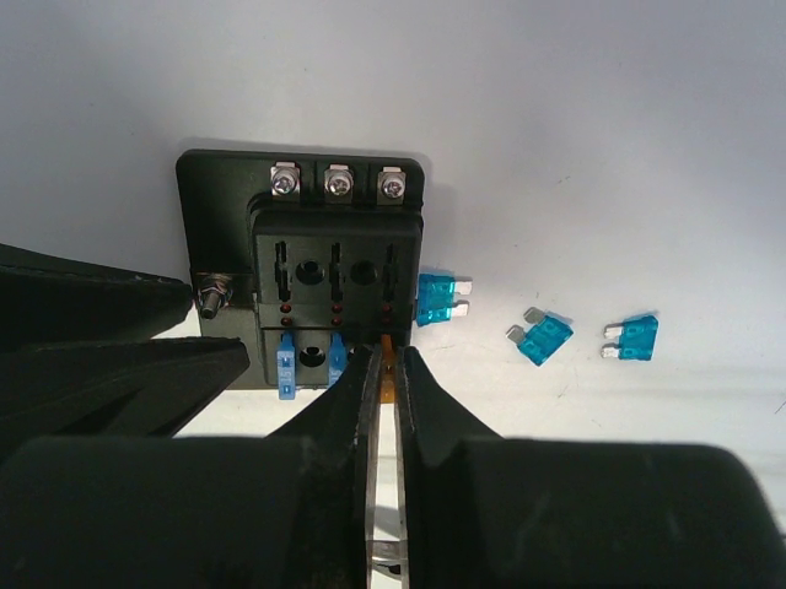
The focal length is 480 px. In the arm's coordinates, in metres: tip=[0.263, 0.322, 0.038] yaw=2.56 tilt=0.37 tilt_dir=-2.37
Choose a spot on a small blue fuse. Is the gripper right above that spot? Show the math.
Small blue fuse: pixel (437, 291)
Going straight down, the gripper lands at: (378, 356)
Gap right in the image ≈ 0.021 m
Gap up in the image ≈ 0.012 m
Image right, in the arm's axes = (cos(yaw), sin(yaw)) = (cos(2.56), sin(2.56)) = (-0.836, 0.549)
Image up, in the arm's axes = (-sin(yaw), cos(yaw)) = (-0.549, -0.836)
Move = gap right × image right + gap up × image up = 0.021 × (-0.836, 0.549) + 0.012 × (-0.549, -0.836) = (-0.024, 0.001) m
New position = tip + move = (0.263, 0.322) + (-0.024, 0.001) = (0.239, 0.323) m
Distance to move = √((-0.024)² + 0.001²) = 0.024 m
Lined up (within 0.02 m)? 0.024 ≥ 0.02, so no
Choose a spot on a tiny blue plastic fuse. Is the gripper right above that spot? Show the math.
Tiny blue plastic fuse: pixel (285, 356)
Going straight down, the gripper lands at: (378, 356)
Gap right in the image ≈ -0.026 m
Gap up in the image ≈ 0.007 m
Image right, in the arm's axes = (cos(yaw), sin(yaw)) = (cos(2.56), sin(2.56)) = (-0.836, 0.549)
Image up, in the arm's axes = (-sin(yaw), cos(yaw)) = (-0.549, -0.836)
Move = gap right × image right + gap up × image up = -0.026 × (-0.836, 0.549) + 0.007 × (-0.549, -0.836) = (0.018, -0.020) m
New position = tip + move = (0.263, 0.322) + (0.018, -0.020) = (0.281, 0.302) m
Distance to move = √(0.018² + (-0.020)²) = 0.027 m
Lined up (within 0.02 m)? 0.027 ≥ 0.02, so no
